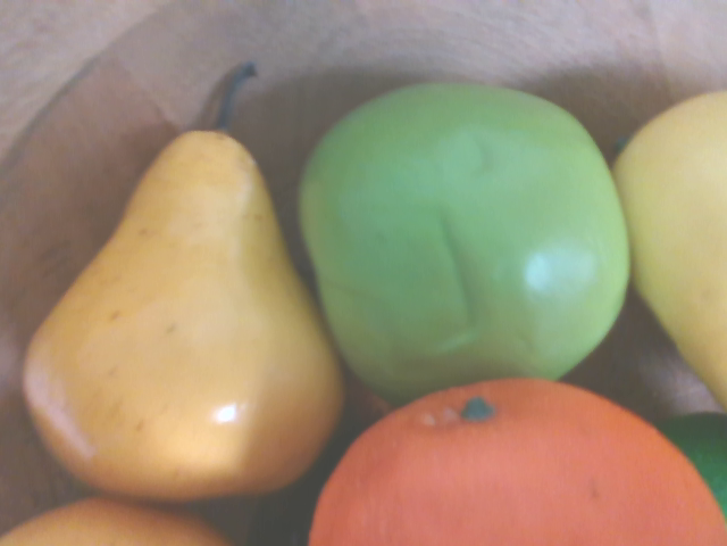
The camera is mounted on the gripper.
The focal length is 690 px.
**Question:** Locate a green apple and estimate the distance from the camera (inches).
**Answer:** (466, 238), 5 in

**Question:** Distance of the point at (200, 469) from camera < 12 in?
**Answer:** Yes.

**Question:** How long would a straight line from the point at (599, 373) to the yellow pear at (170, 330) be?
**Answer:** ~4 in.

